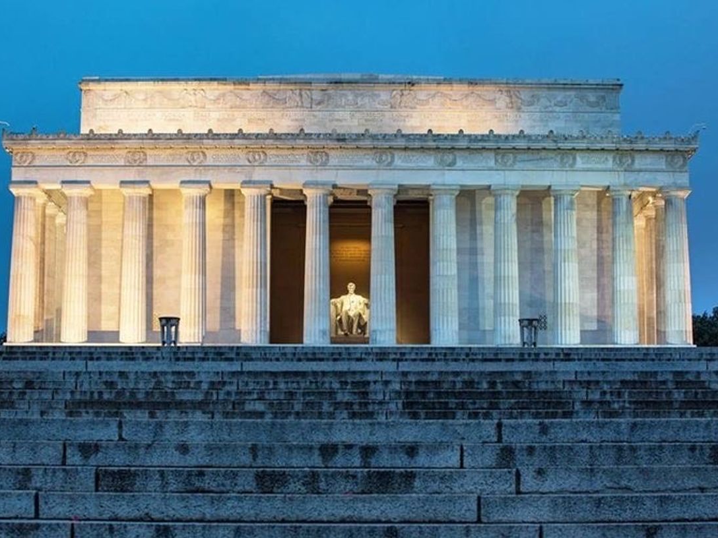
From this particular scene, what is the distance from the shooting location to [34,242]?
1798 inches

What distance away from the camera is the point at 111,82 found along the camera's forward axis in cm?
4935

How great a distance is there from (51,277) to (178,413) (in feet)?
112

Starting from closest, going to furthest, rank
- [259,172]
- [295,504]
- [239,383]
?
[295,504], [239,383], [259,172]

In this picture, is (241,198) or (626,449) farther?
(241,198)

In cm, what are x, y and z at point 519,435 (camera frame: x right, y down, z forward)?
(226, 236, 1395)

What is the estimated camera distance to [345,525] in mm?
11530

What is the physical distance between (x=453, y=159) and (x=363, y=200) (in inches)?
290

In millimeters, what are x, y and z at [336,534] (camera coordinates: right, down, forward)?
(-256, 3078, 11412)

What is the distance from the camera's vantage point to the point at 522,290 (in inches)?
1911

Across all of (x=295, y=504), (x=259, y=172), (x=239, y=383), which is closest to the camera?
(x=295, y=504)

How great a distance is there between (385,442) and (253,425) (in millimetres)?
1874

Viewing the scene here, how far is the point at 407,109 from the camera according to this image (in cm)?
4844

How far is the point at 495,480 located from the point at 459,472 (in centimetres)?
46

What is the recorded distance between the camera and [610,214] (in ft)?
160

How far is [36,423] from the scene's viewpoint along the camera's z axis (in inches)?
563

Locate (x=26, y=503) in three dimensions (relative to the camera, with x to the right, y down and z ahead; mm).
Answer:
(-4064, 2869, 11999)

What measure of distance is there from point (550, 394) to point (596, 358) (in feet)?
31.7

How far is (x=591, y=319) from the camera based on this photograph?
48485 millimetres

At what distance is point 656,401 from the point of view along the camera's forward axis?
17.4m

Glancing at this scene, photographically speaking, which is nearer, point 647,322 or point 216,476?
point 216,476

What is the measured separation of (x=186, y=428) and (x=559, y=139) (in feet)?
112

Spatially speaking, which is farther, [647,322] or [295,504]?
[647,322]
